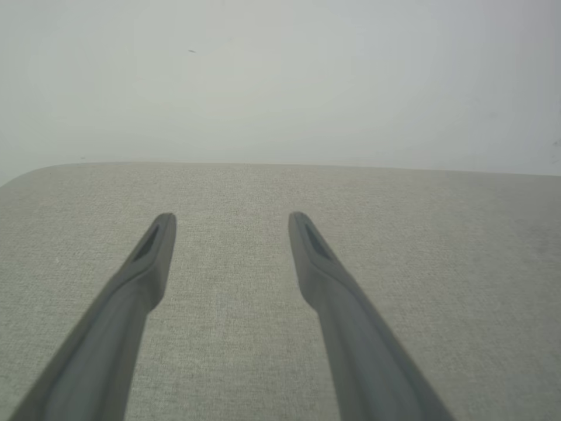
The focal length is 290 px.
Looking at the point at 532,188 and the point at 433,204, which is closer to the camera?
the point at 433,204

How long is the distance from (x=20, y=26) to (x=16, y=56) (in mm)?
62

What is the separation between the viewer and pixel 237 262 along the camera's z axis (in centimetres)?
26.9

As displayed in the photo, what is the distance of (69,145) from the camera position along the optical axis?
1.969ft

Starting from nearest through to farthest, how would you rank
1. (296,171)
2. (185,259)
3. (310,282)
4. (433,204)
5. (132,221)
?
1. (310,282)
2. (185,259)
3. (132,221)
4. (433,204)
5. (296,171)

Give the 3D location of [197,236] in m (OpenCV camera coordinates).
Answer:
(-0.087, 0.027, 0.293)

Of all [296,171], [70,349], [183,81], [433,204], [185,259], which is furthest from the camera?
[183,81]

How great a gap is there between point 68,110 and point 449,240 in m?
0.725

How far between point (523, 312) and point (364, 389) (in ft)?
0.914

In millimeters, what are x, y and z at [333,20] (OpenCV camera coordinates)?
(96, -347, 523)

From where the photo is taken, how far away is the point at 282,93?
0.582 metres

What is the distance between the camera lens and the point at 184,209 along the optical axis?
1.093 ft

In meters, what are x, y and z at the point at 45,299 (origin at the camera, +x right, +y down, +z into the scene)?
(-0.192, 0.074, 0.210)

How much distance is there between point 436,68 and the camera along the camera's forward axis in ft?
1.936

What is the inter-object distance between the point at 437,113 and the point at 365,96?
16.5cm

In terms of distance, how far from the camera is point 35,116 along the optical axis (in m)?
0.557

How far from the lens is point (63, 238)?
10.67 inches

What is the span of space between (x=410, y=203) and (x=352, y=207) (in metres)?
0.083

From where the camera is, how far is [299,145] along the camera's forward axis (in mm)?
649

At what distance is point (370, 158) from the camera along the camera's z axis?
0.685 meters

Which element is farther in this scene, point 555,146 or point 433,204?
point 555,146

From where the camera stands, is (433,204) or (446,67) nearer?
(433,204)

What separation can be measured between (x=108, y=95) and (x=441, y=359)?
67.4 cm
